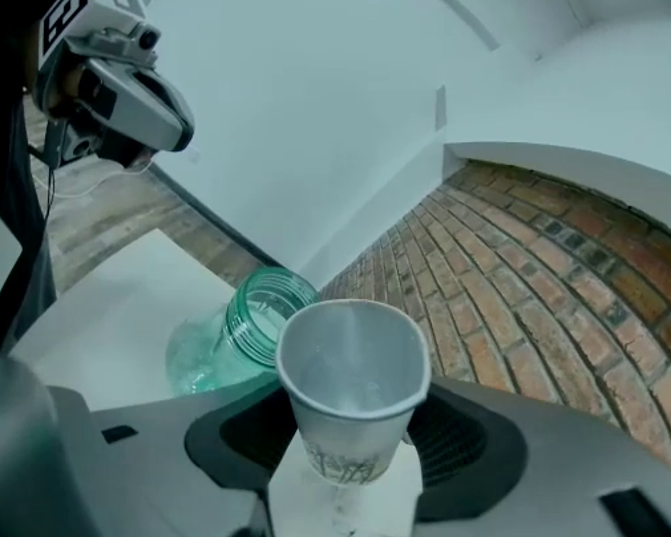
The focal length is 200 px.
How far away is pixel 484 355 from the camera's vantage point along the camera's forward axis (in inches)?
12.00

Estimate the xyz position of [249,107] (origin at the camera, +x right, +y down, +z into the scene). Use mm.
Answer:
(-564, -1030, 1046)

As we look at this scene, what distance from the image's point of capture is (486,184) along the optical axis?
628mm

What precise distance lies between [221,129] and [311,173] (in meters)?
0.740

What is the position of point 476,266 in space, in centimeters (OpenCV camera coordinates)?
(36.9, -0.7, 45.9)

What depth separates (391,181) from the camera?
1.032 m

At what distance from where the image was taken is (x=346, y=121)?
100.6 cm

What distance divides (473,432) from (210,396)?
102 mm

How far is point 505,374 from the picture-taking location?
25.0 centimetres

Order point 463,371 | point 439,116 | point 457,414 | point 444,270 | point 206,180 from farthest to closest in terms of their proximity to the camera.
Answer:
point 206,180 > point 439,116 > point 444,270 > point 463,371 > point 457,414

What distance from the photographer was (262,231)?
4.870ft

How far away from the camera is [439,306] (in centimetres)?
48.1

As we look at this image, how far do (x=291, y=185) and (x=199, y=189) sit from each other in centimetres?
81.9

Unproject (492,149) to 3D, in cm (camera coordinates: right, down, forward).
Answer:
(53.1, -41.6, 52.0)

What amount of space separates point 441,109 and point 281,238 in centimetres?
133.1

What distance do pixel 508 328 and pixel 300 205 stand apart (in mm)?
1279

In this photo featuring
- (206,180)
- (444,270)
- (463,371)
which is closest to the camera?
(463,371)

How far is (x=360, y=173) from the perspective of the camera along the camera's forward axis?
1130 mm

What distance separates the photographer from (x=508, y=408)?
0.156 ft

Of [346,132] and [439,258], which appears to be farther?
[346,132]

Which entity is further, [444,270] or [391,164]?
[391,164]

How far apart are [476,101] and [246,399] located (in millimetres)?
1045

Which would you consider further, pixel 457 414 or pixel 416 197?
pixel 416 197
